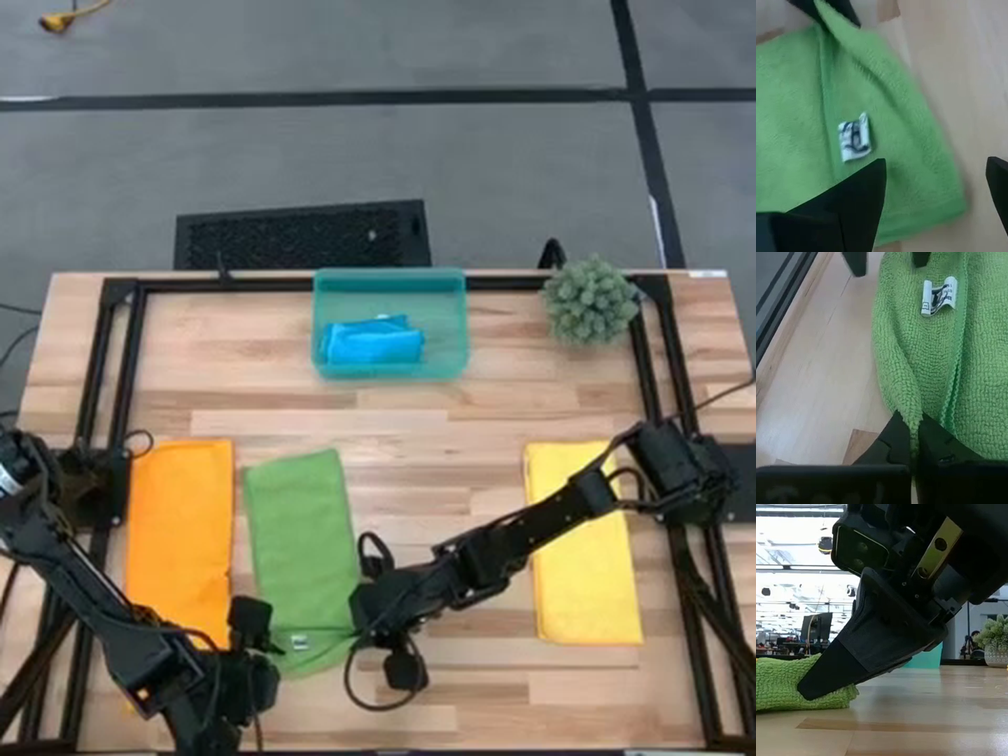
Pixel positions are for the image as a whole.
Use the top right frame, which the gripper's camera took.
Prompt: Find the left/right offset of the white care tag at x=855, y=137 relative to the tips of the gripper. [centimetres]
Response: left by 4.5 centimeters

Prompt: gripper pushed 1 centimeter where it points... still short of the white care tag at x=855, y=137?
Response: yes

